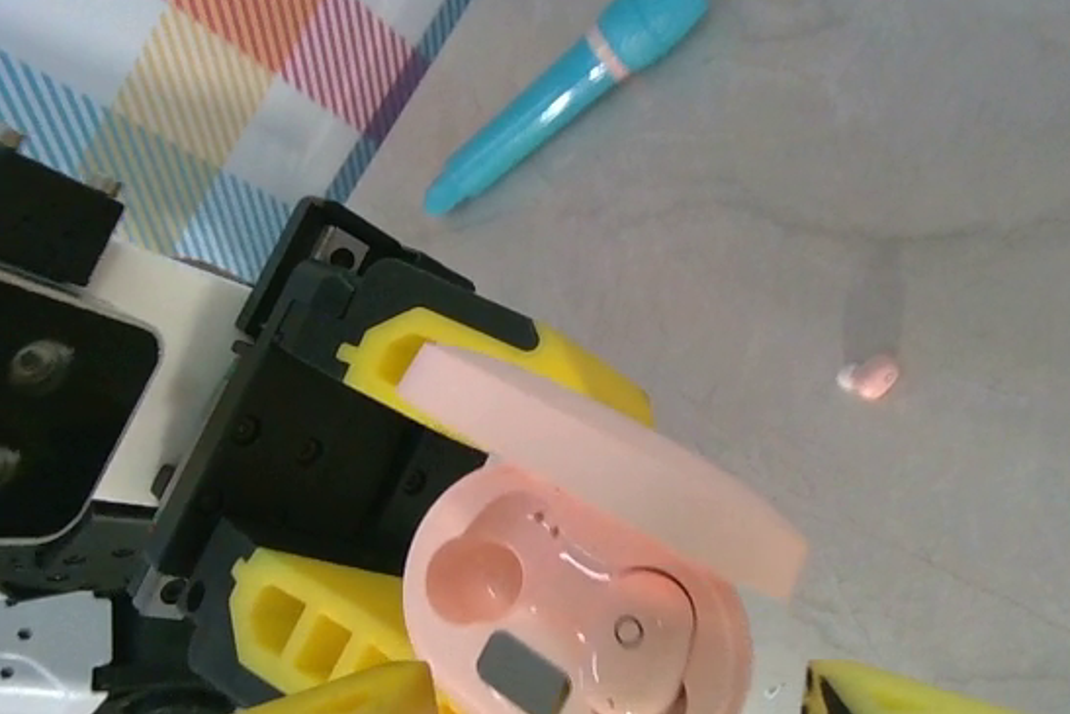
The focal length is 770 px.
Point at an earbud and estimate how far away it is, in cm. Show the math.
Location: (638, 634)
Edges: (589, 640), (687, 657)
Size in pixels = √((687 - 589)² + (657 - 640)²) = 99 px
Actual size ≈ 1.5 cm
Depth = focal length · actual size / size in pixels = 770 · 1.5 / 99 = 11.7 cm
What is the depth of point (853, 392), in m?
0.367
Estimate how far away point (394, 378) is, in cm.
14.1
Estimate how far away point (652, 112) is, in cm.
48.2
